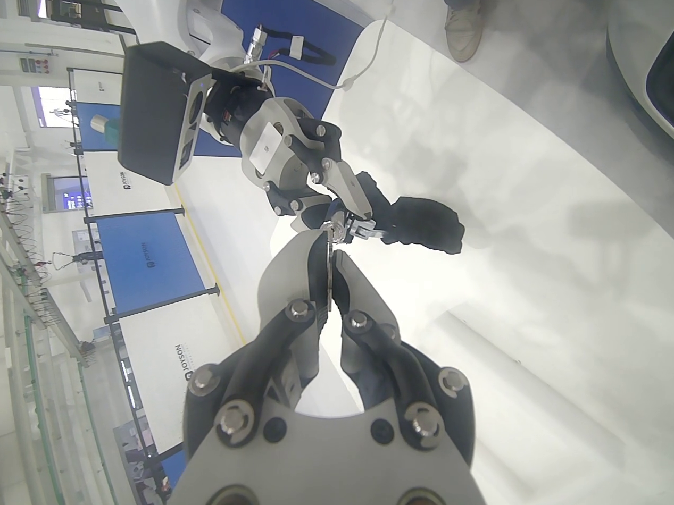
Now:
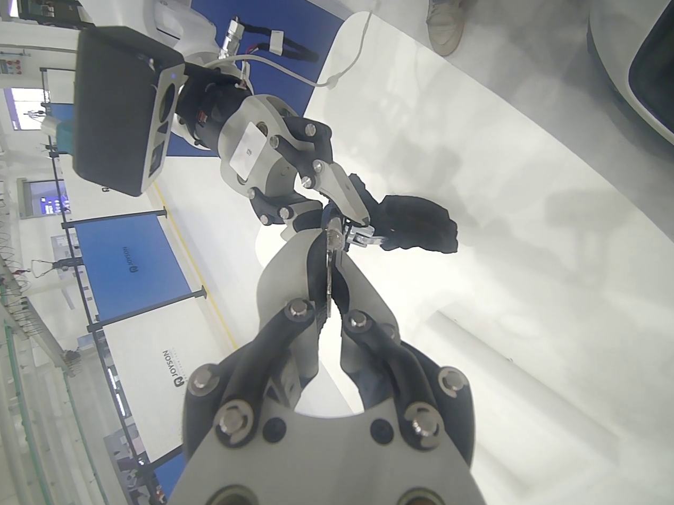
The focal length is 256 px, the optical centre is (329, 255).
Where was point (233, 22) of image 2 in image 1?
[257, 30]
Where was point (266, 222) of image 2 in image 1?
[280, 213]
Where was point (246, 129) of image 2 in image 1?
[264, 129]
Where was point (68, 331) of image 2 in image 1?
[85, 323]
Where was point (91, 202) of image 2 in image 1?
[112, 198]
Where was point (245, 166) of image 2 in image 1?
[262, 161]
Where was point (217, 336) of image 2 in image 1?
[228, 333]
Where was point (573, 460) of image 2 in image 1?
[578, 464]
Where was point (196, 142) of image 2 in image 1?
[221, 138]
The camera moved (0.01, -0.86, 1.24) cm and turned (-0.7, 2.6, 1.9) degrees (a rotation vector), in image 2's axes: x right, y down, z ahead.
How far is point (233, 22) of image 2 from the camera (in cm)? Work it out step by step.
Match in image 1: (257, 30)
Lens distortion: too large to triangulate
Depth ≈ 18.1 cm
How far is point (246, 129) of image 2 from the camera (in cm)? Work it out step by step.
Match in image 1: (264, 129)
Lens distortion: small
Corrected for the turn = (264, 129) rotated by (0.7, -2.6, -1.9) degrees = (247, 126)
Disparity in y = 126 − 129 = -3 px, too small to triangulate
Depth ≈ 18.2 cm
